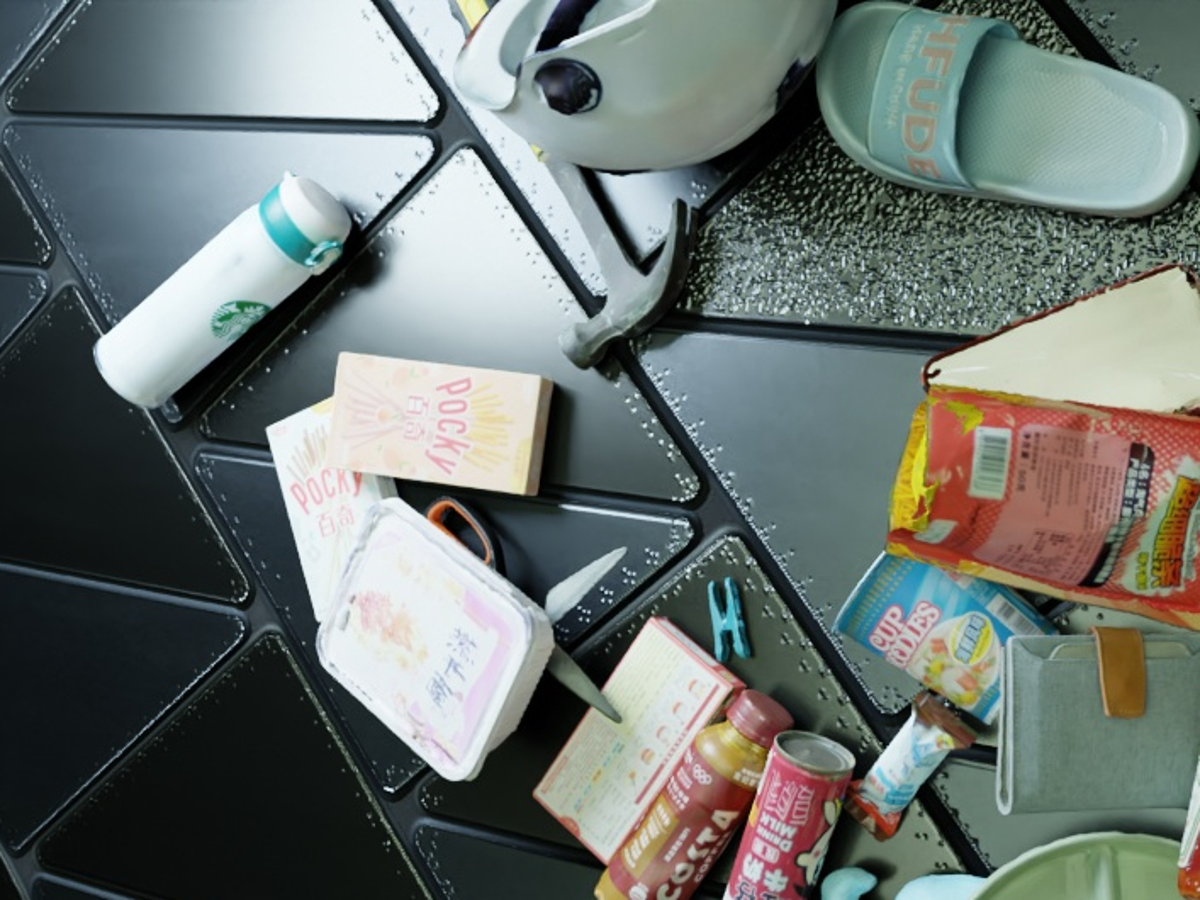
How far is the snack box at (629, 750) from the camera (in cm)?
105.6
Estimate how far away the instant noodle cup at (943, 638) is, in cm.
93.4
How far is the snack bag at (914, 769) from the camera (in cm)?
96.9
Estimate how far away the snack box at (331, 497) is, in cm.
115.7
